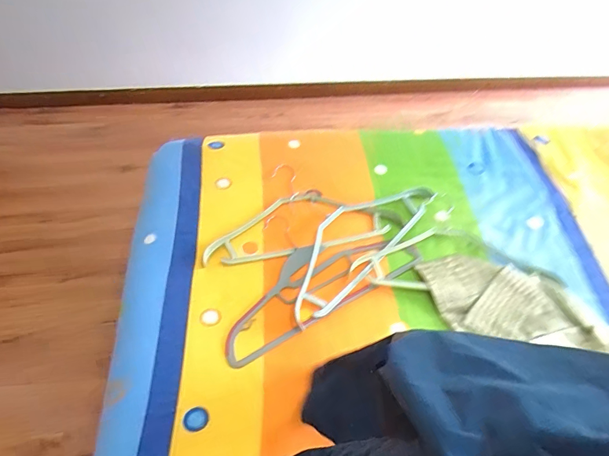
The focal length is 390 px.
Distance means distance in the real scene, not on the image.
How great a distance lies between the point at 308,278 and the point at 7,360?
1.002 metres

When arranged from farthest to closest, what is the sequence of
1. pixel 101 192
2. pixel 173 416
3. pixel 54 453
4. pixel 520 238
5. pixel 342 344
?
pixel 101 192 > pixel 54 453 > pixel 520 238 > pixel 342 344 > pixel 173 416

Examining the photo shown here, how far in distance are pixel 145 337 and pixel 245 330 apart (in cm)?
16.7

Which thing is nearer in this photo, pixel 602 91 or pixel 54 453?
pixel 54 453

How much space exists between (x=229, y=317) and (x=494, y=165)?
67.2 centimetres

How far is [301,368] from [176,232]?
34.9cm

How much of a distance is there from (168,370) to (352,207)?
0.447 m

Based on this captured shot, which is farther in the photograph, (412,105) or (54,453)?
(412,105)

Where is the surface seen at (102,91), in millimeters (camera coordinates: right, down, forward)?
(-832, -562, 1614)

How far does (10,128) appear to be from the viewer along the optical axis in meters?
1.542

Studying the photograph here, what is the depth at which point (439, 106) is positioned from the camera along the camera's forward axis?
1.814 m

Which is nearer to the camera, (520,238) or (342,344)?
(342,344)

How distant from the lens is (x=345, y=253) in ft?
2.465

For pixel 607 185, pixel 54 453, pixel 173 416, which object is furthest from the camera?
pixel 54 453

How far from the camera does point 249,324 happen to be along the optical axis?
0.672m

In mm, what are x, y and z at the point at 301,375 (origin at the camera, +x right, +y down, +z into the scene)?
(-5, 239, 634)

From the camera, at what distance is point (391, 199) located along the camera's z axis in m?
0.816

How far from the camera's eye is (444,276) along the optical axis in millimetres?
720

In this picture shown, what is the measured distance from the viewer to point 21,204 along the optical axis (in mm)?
1409

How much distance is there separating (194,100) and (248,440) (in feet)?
5.103

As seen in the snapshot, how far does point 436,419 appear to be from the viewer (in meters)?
0.232

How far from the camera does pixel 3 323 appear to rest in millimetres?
1174

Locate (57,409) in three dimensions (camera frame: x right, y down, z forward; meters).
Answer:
(-0.672, 0.494, 1.065)
